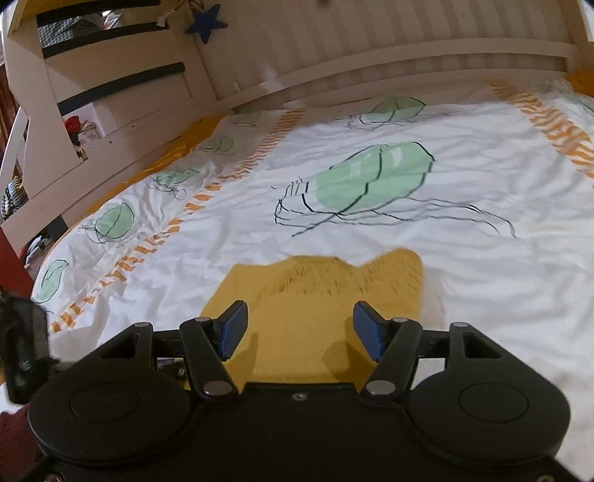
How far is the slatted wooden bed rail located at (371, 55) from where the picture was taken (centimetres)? 94.0
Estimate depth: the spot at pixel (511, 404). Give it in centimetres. 4.0
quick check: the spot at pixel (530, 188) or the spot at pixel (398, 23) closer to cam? spot at pixel (530, 188)
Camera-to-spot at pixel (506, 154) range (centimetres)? 35.4
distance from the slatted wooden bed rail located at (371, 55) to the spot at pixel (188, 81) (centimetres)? 90.9
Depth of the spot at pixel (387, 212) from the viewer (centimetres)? 35.1
